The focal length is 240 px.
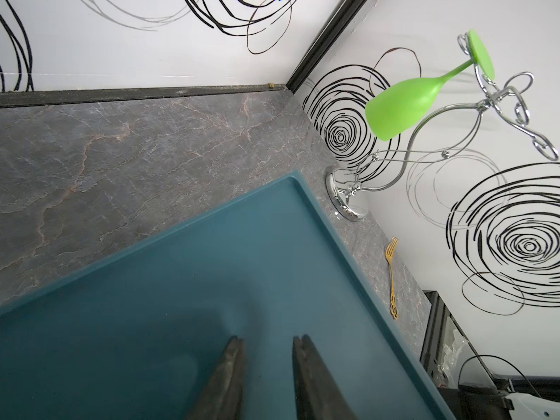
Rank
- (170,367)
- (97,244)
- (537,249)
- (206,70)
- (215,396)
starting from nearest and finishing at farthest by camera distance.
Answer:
(215,396) → (170,367) → (97,244) → (206,70) → (537,249)

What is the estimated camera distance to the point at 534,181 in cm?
53.1

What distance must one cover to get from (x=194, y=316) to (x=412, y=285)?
2.313 ft

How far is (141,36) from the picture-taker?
1.150 feet

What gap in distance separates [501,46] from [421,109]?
249 millimetres

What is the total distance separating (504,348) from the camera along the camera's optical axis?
67.0cm

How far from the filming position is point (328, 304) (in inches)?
5.34

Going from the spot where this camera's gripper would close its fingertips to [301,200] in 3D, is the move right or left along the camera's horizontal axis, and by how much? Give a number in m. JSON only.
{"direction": "right", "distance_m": 0.018}

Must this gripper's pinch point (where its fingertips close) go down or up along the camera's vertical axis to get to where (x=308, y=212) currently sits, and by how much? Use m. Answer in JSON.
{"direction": "up", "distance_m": 0.050}

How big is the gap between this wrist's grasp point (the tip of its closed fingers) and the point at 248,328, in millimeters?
13

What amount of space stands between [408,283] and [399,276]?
3.8cm

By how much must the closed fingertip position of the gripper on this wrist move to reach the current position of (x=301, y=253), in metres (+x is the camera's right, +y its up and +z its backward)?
(0.017, 0.027, -0.044)

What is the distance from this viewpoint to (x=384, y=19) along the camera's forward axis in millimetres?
583

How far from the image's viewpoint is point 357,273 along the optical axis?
15.5 centimetres

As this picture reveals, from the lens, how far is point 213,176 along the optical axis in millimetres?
404

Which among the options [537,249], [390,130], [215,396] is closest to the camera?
[215,396]

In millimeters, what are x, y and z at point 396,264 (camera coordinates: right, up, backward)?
(312, -139, -650)

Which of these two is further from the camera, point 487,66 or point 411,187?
point 411,187

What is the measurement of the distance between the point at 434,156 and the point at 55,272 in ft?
2.48

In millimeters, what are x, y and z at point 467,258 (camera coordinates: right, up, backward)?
(498, -120, -648)

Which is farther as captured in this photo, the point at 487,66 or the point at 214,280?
the point at 487,66

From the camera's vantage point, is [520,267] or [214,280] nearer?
[214,280]

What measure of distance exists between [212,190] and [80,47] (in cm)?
25.2

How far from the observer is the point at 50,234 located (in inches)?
9.49

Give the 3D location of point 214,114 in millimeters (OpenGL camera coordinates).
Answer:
(-134, 180, -468)

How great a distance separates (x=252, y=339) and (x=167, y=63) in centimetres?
47.1

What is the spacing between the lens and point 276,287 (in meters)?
0.12
